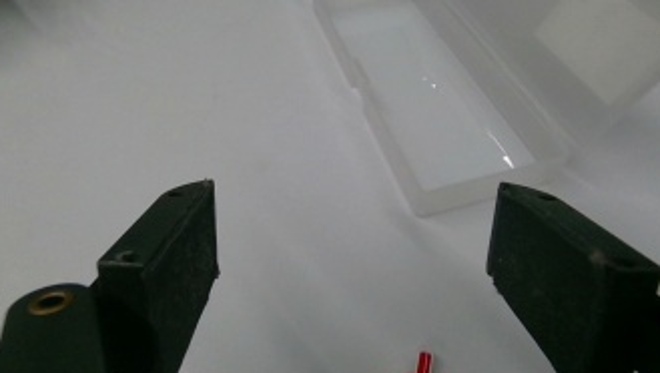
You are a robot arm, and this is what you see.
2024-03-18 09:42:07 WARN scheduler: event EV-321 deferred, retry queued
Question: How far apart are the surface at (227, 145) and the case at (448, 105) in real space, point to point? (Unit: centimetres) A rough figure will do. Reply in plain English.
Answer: ~12 centimeters

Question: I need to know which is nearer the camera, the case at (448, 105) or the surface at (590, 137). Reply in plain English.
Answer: It looks like the surface at (590, 137) is nearer.

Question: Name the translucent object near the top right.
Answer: An open plastic case

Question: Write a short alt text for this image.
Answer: Two dark gripper fingers reach over a pale surface with an open clear plastic box and the tip of a small red object.

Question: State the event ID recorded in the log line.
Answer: EV-321

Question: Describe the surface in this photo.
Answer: A plain, whitish surface

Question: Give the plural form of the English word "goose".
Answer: Geese

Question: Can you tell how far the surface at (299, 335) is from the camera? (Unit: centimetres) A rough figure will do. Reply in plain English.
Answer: That's 17 centimeters.

